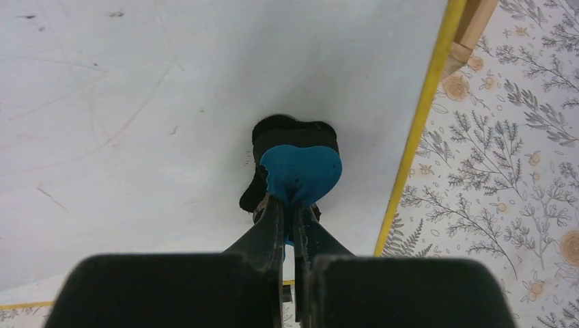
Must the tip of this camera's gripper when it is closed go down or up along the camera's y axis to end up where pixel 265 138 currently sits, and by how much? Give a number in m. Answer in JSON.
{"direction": "up", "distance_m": 0.029}

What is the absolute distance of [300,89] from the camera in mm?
118

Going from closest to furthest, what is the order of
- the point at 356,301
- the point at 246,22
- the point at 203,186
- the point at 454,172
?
the point at 356,301
the point at 246,22
the point at 203,186
the point at 454,172

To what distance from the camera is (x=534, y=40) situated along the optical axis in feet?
1.11

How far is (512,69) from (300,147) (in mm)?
345

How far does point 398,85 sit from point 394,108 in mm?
10

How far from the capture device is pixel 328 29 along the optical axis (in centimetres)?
10.1

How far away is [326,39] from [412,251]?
0.27m

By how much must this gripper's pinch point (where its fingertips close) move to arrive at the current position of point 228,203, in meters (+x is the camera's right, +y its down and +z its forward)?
(-0.034, 0.003, 0.014)

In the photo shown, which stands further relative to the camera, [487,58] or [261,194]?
[487,58]

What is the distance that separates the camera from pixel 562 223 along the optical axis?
1.060 feet

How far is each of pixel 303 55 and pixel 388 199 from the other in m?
0.10

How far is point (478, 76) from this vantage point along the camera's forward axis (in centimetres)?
32.9

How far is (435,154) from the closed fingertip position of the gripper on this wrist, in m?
0.23

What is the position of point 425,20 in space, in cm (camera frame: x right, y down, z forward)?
(4.7, -5.2, 10.4)

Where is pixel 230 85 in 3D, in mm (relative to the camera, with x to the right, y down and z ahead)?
(-24, -32, 115)

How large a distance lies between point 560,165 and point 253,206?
0.37m

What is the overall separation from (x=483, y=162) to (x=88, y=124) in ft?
1.17

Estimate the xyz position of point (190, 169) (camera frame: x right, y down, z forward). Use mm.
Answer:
(-49, 1, 143)

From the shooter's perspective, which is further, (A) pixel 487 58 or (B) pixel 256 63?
(A) pixel 487 58

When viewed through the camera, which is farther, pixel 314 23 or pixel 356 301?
pixel 314 23

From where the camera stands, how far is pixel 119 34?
0.334ft

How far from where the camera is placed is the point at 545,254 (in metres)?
0.32

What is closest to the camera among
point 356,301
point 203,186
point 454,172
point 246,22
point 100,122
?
point 356,301

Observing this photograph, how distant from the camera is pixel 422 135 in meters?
0.32

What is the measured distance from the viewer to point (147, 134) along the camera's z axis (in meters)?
0.13

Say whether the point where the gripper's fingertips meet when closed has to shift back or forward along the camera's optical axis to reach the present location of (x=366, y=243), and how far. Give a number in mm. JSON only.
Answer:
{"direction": "forward", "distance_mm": 57}
